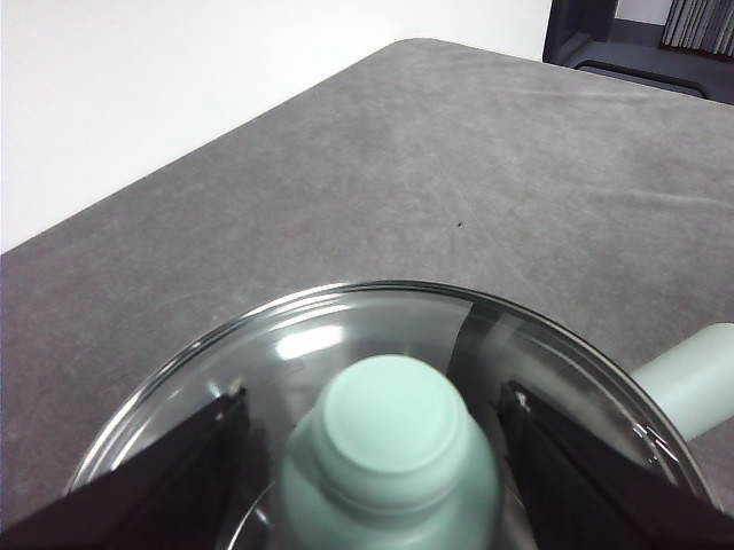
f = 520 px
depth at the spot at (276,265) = 407 mm
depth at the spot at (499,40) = 1050 mm
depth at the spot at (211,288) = 389 mm
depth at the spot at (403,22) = 751 mm
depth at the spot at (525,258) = 411 mm
